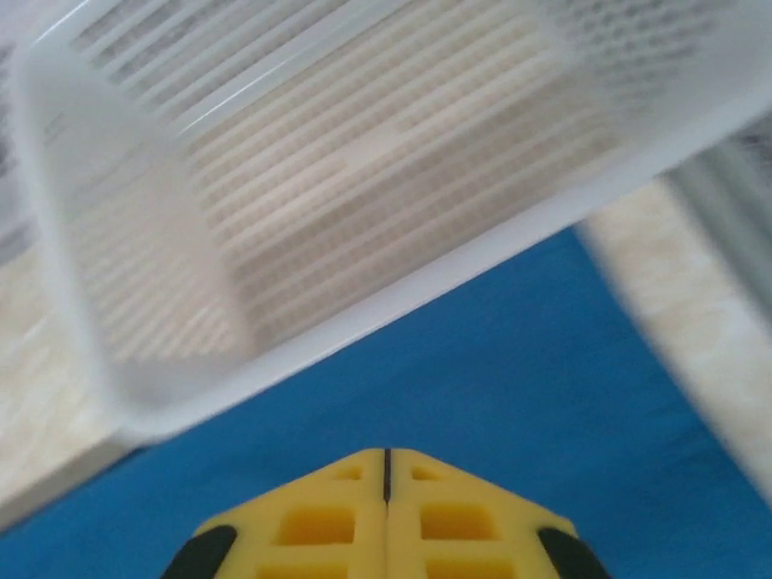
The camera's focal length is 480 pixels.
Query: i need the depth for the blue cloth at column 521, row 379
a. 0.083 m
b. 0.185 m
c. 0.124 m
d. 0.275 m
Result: d
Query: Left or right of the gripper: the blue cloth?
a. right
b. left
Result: a
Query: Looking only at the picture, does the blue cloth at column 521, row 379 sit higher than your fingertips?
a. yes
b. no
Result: a
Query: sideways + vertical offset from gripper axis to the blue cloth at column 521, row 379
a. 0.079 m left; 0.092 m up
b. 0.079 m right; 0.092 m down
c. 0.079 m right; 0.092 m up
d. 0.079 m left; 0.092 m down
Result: b
